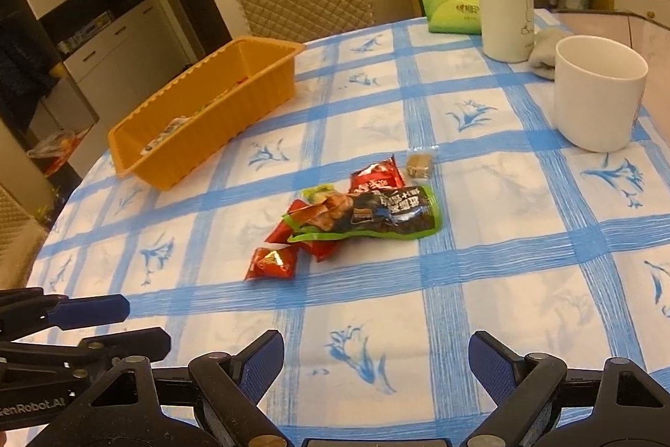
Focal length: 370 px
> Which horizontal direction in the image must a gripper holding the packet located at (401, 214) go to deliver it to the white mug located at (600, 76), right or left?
right
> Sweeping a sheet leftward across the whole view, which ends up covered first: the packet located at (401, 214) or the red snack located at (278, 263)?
the packet
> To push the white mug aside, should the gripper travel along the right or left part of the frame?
right
